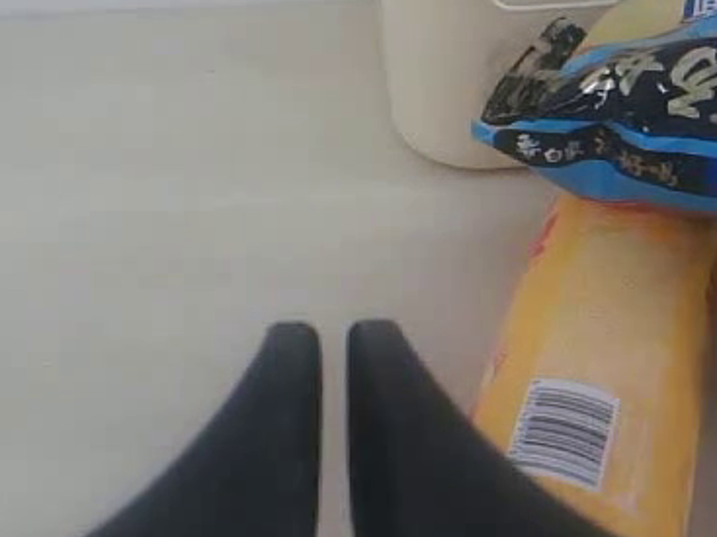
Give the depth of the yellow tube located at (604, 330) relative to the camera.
Around 28.5 centimetres.

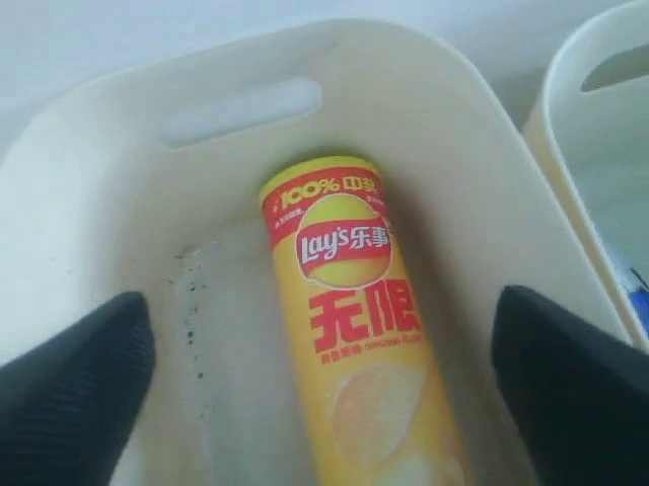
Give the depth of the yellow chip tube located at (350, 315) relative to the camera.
Around 22.4 centimetres.

